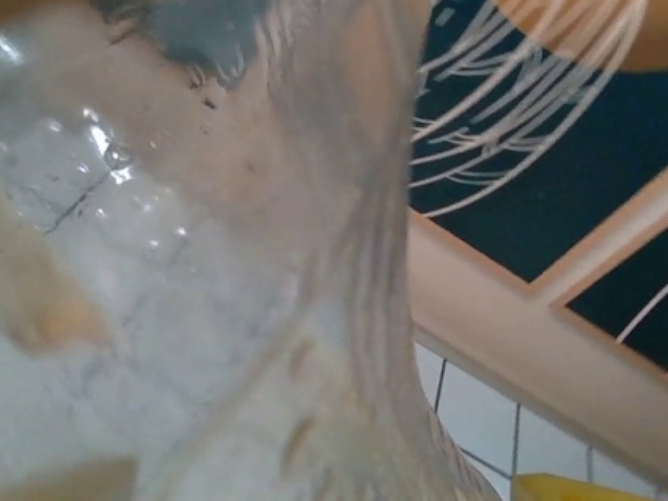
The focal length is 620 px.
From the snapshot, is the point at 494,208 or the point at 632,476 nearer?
the point at 494,208

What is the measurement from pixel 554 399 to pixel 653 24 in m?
0.423

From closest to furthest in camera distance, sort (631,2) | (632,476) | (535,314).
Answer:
(631,2) → (535,314) → (632,476)

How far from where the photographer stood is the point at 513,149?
56.1 centimetres

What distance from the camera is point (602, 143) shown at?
0.536 meters

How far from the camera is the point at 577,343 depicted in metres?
0.673

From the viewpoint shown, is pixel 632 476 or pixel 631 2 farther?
pixel 632 476

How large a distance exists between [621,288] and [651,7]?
269 mm

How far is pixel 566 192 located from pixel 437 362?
0.223m

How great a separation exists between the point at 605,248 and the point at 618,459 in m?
0.279

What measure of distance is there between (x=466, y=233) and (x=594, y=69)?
193mm

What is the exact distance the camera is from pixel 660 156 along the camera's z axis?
20.86 inches

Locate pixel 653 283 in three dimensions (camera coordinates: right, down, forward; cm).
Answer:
(30.7, 3.2, 60.5)

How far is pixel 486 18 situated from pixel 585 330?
344 mm

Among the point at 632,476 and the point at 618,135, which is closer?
the point at 618,135

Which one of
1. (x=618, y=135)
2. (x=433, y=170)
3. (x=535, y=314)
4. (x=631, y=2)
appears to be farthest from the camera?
(x=535, y=314)

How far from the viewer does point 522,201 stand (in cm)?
59.0

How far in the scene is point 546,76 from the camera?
515 millimetres

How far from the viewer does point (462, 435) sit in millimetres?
624

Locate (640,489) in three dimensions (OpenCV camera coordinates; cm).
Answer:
(34.8, 27.1, 70.4)

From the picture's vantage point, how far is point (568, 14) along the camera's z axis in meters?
0.483

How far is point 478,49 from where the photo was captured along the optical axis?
517 mm

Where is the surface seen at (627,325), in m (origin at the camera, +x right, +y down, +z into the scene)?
(0.301, 0.078, 0.643)
